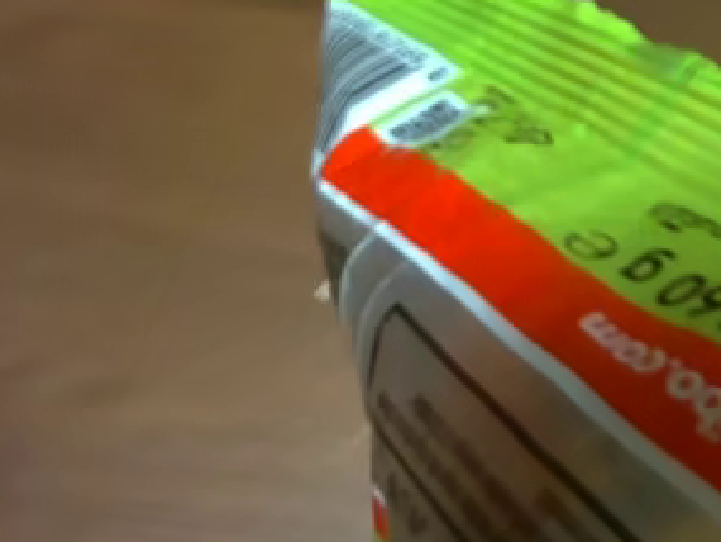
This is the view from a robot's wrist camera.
How far is the surface at (211, 373) from where the picture was taken?
=> Depth: 0.451 meters.
Estimate depth: the surface at (102, 181).
=> Around 0.507 meters.
camera to the surface at (193, 454) distance pls
=> Roughly 0.437 meters from the viewpoint.
How far is the surface at (69, 277) from where the picture was taken?
=> 0.487 meters from the camera.
